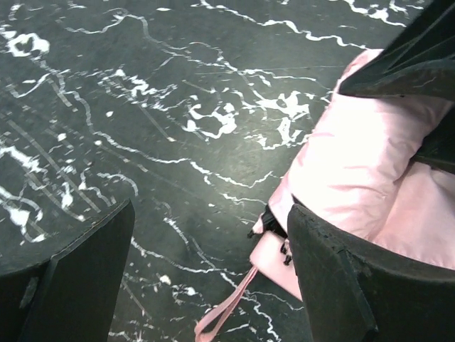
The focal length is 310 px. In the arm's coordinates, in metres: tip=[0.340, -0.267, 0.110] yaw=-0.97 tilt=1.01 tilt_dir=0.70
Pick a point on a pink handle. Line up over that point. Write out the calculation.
Pink handle: pixel (227, 306)
Spot straight below the gripper: (228, 211)
Error right in the image ≈ 0.000 m
Error up in the image ≈ -0.070 m
Image right, in the arm's axes = (cos(yaw), sin(yaw)) = (cos(-0.97), sin(-0.97)) = (0.565, -0.825)
Image up, in the arm's axes = (-sin(yaw), cos(yaw)) = (0.825, 0.565)
Move = error right × image right + error up × image up = 0.000 × (0.565, -0.825) + (-0.070) × (0.825, 0.565) = (-0.058, -0.040) m
Goal = tip + move = (0.340, -0.267) + (-0.058, -0.040) = (0.282, -0.307) m
Length of the move = √((-0.058)² + (-0.040)²) = 0.070 m
Lined up already (within 0.02 m)? 0.070 ≥ 0.02, so no
